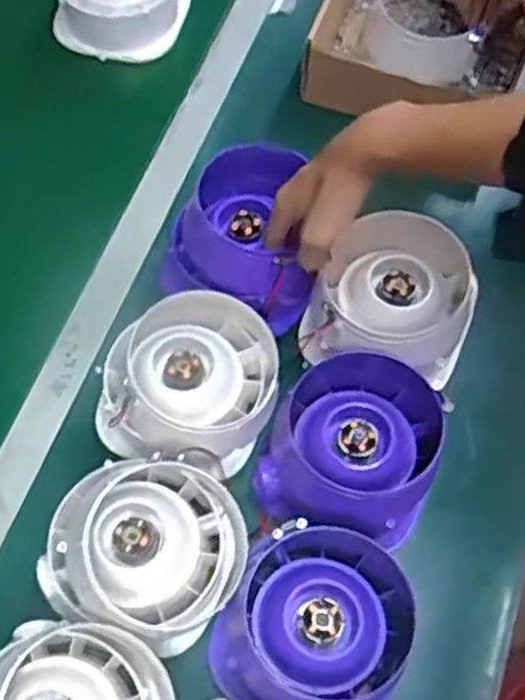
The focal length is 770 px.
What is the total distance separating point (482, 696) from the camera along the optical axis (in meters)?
0.56

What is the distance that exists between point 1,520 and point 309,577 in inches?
9.83

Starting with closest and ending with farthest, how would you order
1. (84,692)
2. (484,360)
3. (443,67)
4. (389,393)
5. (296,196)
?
(84,692) < (296,196) < (389,393) < (484,360) < (443,67)

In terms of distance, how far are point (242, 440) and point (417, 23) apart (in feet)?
1.84

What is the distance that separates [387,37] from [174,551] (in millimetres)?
588

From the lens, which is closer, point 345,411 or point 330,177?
point 330,177

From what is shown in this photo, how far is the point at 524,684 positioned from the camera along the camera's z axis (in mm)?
887

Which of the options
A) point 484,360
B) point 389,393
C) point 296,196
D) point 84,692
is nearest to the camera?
point 84,692

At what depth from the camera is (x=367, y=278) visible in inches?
26.15

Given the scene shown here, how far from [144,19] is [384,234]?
1.248 ft

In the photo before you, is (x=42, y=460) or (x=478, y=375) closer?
(x=42, y=460)

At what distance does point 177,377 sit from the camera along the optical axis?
1.983 ft

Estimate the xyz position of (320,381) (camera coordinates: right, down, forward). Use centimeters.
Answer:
(4.7, 2.7, 63.5)

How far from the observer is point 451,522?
617mm

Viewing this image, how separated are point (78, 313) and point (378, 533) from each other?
0.34 m

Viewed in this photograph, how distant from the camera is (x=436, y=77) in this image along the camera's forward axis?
0.86 metres

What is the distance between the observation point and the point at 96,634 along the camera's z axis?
519mm

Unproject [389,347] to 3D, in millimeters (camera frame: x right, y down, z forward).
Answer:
(101, 0, 630)

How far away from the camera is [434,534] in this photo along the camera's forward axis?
60.4 centimetres

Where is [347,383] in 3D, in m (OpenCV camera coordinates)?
(0.068, 0.028, 0.634)

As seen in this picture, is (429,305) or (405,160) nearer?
(405,160)

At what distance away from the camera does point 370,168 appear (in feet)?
1.73

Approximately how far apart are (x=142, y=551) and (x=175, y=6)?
621mm
